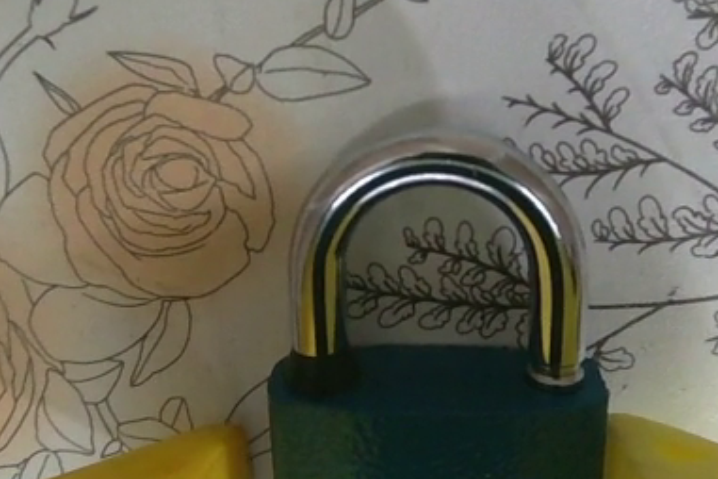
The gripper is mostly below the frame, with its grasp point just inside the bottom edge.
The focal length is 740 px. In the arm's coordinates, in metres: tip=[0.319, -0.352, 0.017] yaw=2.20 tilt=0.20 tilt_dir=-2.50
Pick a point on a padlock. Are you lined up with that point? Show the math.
Padlock: at (440, 468)
Going straight down, the gripper lands at: (420, 456)
Offset right in the picture ~ 0.002 m
Offset up in the picture ~ 0.006 m
Picture right, in the arm's axes = (cos(yaw), sin(yaw)) = (cos(2.20), sin(2.20)) = (-0.589, 0.808)
Picture up, in the arm's axes = (-sin(yaw), cos(yaw)) = (-0.808, -0.589)
Move = offset right * picture right + offset up * picture up = 0.002 * (-0.589, 0.808) + 0.006 * (-0.808, -0.589) = (-0.006, -0.002) m
Target = tip + move = (0.319, -0.352) + (-0.006, -0.002) = (0.313, -0.354) m
Distance to move = sqrt((-0.006)**2 + (-0.002)**2) = 0.006 m
Lined up (within 0.02 m)? 0.006 < 0.02, so yes
